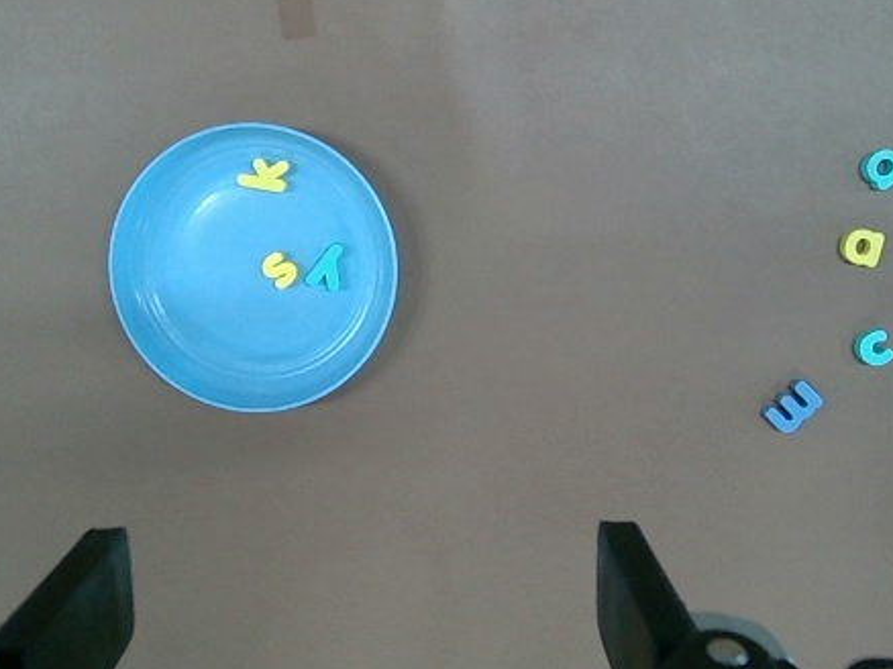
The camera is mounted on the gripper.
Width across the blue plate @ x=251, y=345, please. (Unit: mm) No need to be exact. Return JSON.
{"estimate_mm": 196}
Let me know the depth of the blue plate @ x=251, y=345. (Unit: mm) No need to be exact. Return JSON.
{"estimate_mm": 562}
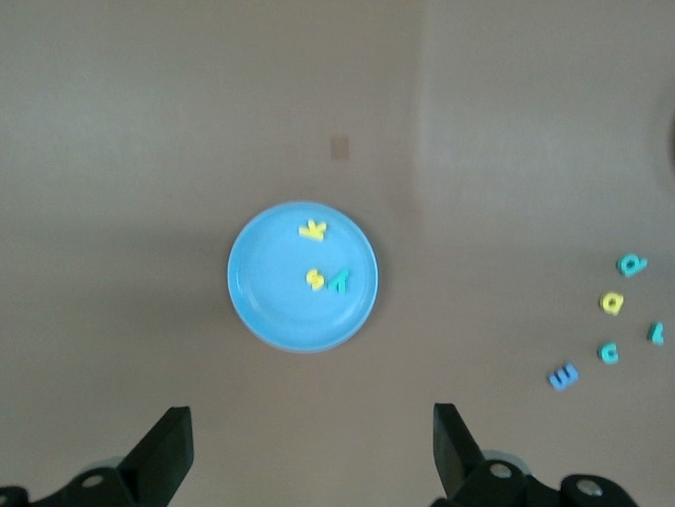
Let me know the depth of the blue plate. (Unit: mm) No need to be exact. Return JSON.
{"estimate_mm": 566}
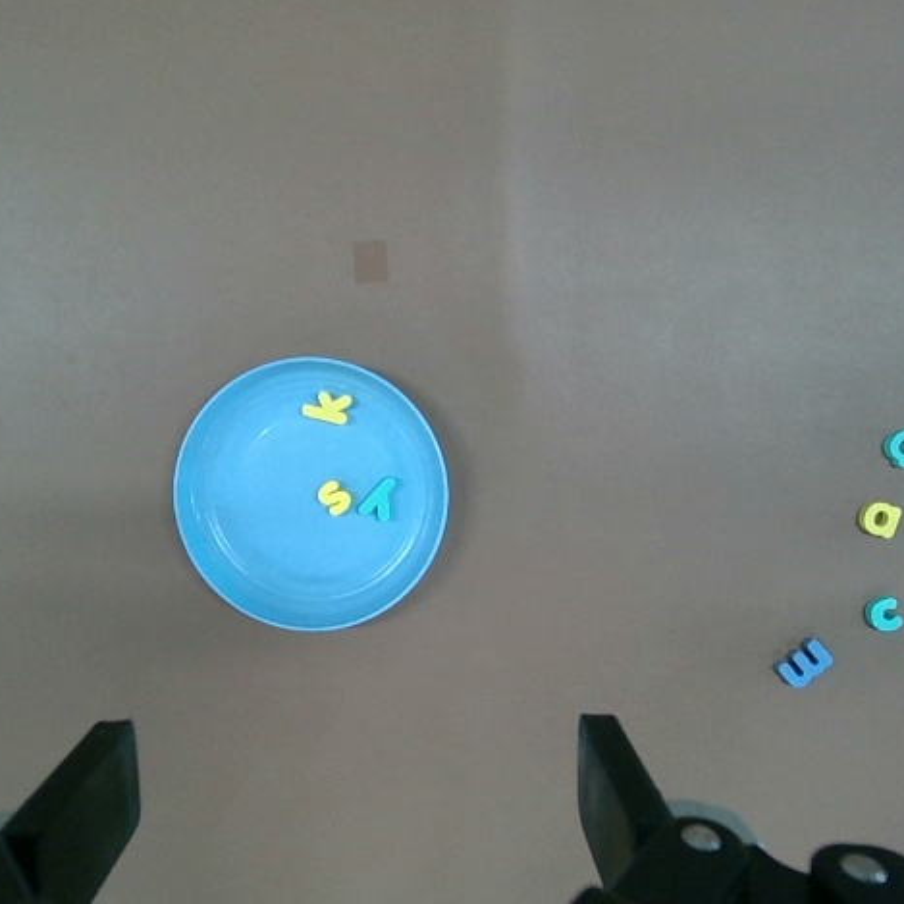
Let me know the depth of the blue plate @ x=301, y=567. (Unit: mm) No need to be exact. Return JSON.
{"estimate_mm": 561}
